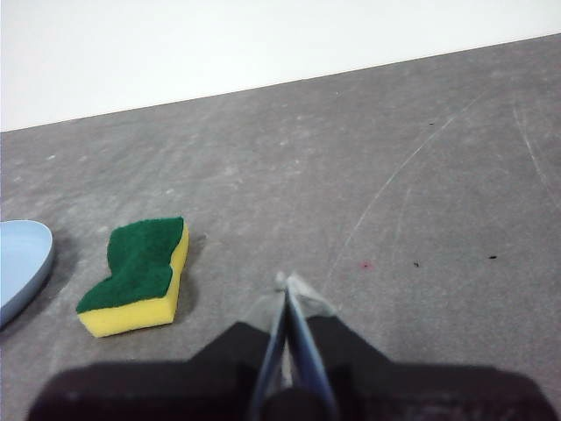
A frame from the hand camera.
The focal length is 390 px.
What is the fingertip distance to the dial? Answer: I can't tell, because I don't see any dial.
In image terms, is the sponge at (138,275) left of the end effector? Answer: yep
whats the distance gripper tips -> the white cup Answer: I don't see any white cup in this image.
